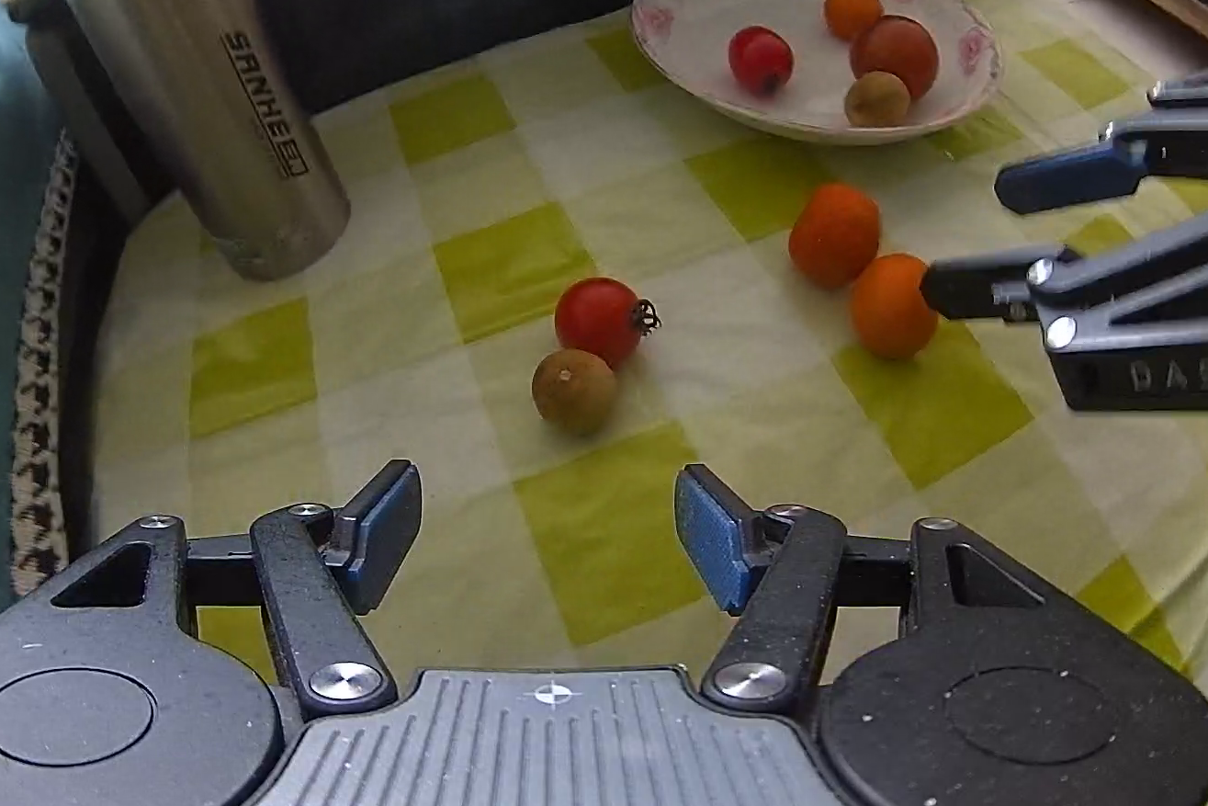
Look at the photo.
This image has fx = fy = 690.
(1) To pass between the orange @ (837, 232) and the small brown fruit @ (571, 380) without going around either, which side of the small brown fruit @ (571, 380) should the fingers skim past, left or right?
[A] right
[B] left
Solution: [A] right
(2) Which way does the small brown fruit @ (571, 380) slide in the picture if it's pulled away from the orange @ (837, 232), left or right?
[A] left
[B] right
Solution: [A] left
(3) Suppose the image is rotated 180 degrees. Which of the orange @ (837, 232) or the small brown fruit @ (571, 380) would end up nearer the bottom edge?
[A] the orange
[B] the small brown fruit
Solution: [A] the orange
